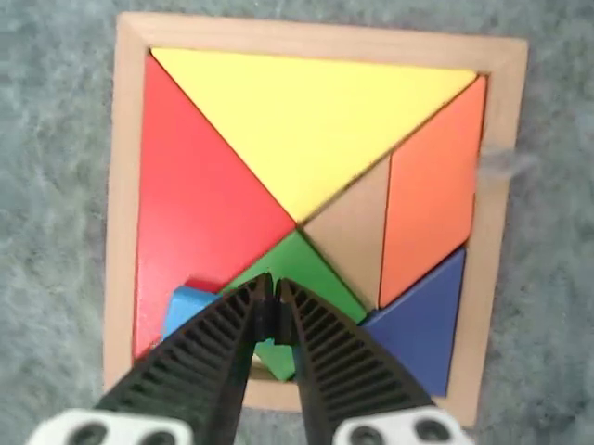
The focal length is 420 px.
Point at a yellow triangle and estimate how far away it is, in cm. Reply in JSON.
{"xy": [306, 121], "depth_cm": 13.8}
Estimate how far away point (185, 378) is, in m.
0.088
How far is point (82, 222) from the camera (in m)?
0.147
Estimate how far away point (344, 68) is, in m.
0.136
